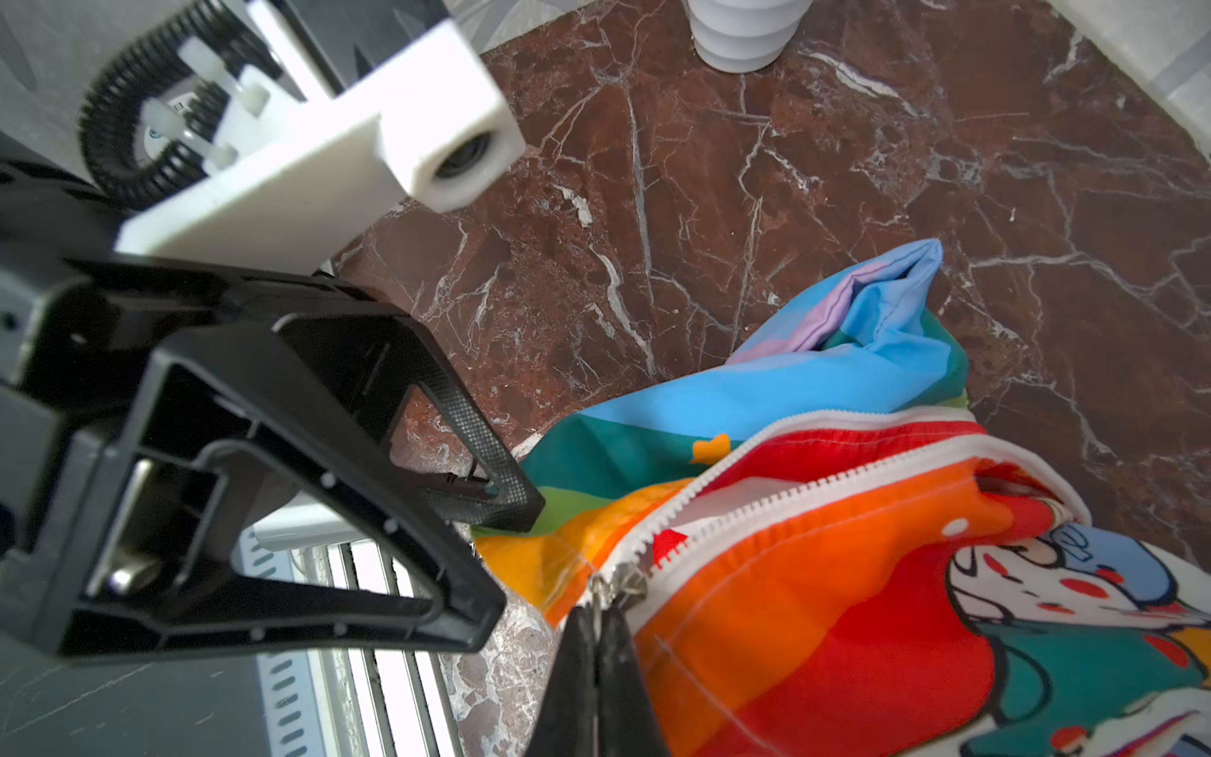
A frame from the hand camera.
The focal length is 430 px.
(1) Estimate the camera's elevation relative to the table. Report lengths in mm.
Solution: roughly 337 millimetres
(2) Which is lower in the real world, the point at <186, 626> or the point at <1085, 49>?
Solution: the point at <1085, 49>
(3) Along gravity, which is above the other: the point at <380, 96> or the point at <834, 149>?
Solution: the point at <380, 96>
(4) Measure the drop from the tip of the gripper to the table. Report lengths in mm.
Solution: roughly 233 millimetres
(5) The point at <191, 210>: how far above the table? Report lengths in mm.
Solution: roughly 261 millimetres
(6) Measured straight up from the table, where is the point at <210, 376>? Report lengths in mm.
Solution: roughly 272 millimetres
